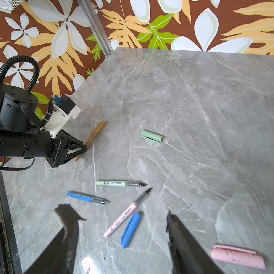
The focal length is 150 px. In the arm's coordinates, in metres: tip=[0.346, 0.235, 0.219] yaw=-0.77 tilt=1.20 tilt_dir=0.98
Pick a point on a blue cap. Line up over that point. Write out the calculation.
Blue cap: at (131, 230)
Spot straight below the gripper: (175, 252)
Error right in the image ≈ -0.068 m
Error up in the image ≈ 0.033 m
Image right, in the arm's axes = (cos(yaw), sin(yaw)) = (cos(-0.77), sin(-0.77)) = (0.718, -0.696)
Image up, in the arm's axes = (-sin(yaw), cos(yaw)) = (0.696, 0.718)
Move = error right * image right + error up * image up = -0.068 * (0.718, -0.696) + 0.033 * (0.696, 0.718) = (-0.026, 0.071) m
Target = tip + move = (0.346, 0.235) + (-0.026, 0.071) = (0.320, 0.306) m
Distance to move = sqrt((-0.026)^2 + 0.071^2) = 0.076 m
Lined up before the move (within 0.02 m)? 0.076 >= 0.02, so no
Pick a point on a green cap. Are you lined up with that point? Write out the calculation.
Green cap: at (153, 136)
Spot straight below the gripper: (175, 252)
Error right in the image ≈ -0.001 m
Error up in the image ≈ 0.209 m
Image right, in the arm's axes = (cos(yaw), sin(yaw)) = (cos(-0.77), sin(-0.77)) = (0.718, -0.696)
Image up, in the arm's axes = (-sin(yaw), cos(yaw)) = (0.696, 0.718)
Move = error right * image right + error up * image up = -0.001 * (0.718, -0.696) + 0.209 * (0.696, 0.718) = (0.145, 0.151) m
Target = tip + move = (0.346, 0.235) + (0.145, 0.151) = (0.491, 0.386) m
Distance to move = sqrt(0.145^2 + 0.151^2) = 0.209 m
Lined up (within 0.02 m)? 0.209 >= 0.02, so no
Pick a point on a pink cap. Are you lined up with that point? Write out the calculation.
Pink cap: at (238, 257)
Spot straight below the gripper: (175, 252)
Error right in the image ≈ 0.082 m
Error up in the image ≈ -0.008 m
Image right, in the arm's axes = (cos(yaw), sin(yaw)) = (cos(-0.77), sin(-0.77)) = (0.718, -0.696)
Image up, in the arm's axes = (-sin(yaw), cos(yaw)) = (0.696, 0.718)
Move = error right * image right + error up * image up = 0.082 * (0.718, -0.696) + (-0.008) * (0.696, 0.718) = (0.053, -0.063) m
Target = tip + move = (0.346, 0.235) + (0.053, -0.063) = (0.399, 0.172) m
Distance to move = sqrt(0.053^2 + (-0.063)^2) = 0.082 m
Lined up (within 0.02 m)? 0.082 >= 0.02, so no
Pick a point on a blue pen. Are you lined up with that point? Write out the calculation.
Blue pen: at (88, 196)
Spot straight below the gripper: (175, 252)
Error right in the image ≈ -0.170 m
Error up in the image ≈ 0.104 m
Image right, in the arm's axes = (cos(yaw), sin(yaw)) = (cos(-0.77), sin(-0.77)) = (0.718, -0.696)
Image up, in the arm's axes = (-sin(yaw), cos(yaw)) = (0.696, 0.718)
Move = error right * image right + error up * image up = -0.170 * (0.718, -0.696) + 0.104 * (0.696, 0.718) = (-0.050, 0.193) m
Target = tip + move = (0.346, 0.235) + (-0.050, 0.193) = (0.296, 0.428) m
Distance to move = sqrt((-0.050)^2 + 0.193^2) = 0.199 m
Lined up (within 0.02 m)? 0.199 >= 0.02, so no
